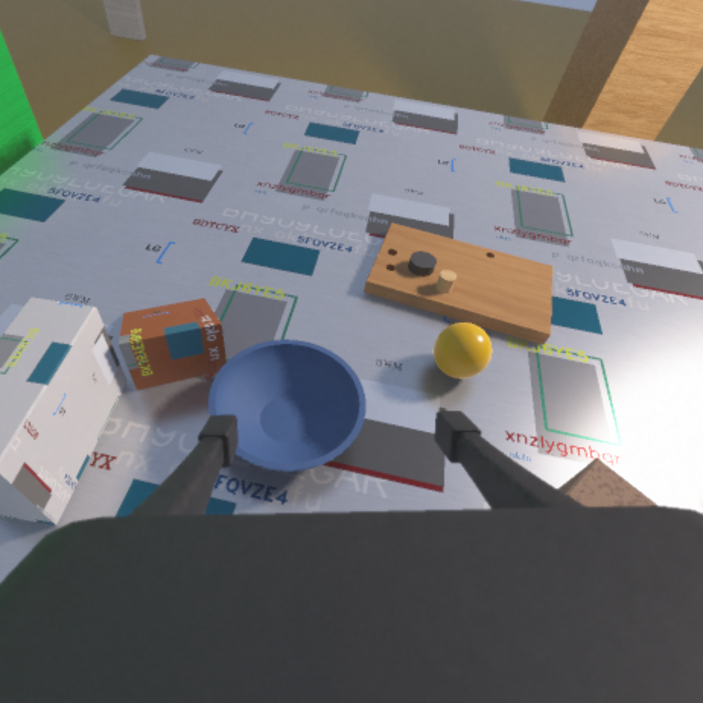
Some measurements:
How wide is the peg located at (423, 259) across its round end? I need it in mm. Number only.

19

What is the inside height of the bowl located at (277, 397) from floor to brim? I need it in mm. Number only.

21

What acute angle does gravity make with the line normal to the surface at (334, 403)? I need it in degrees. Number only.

35

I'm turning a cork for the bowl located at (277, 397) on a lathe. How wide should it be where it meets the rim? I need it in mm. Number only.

77

